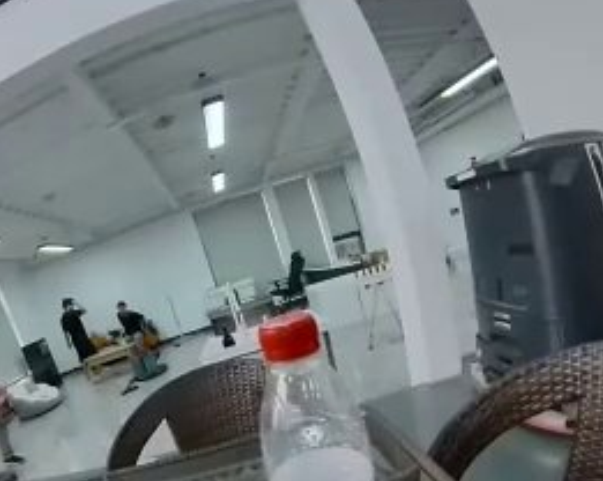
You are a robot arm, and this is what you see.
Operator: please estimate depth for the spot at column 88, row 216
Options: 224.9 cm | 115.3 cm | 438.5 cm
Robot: 438.5 cm
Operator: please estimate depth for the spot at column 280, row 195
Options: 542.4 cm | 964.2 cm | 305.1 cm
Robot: 542.4 cm
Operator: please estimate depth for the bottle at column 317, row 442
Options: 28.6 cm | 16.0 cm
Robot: 16.0 cm
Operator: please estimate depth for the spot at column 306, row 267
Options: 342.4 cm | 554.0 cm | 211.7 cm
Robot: 554.0 cm
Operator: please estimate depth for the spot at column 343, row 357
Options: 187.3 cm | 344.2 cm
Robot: 344.2 cm
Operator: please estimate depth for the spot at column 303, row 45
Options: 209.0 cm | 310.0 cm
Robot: 310.0 cm
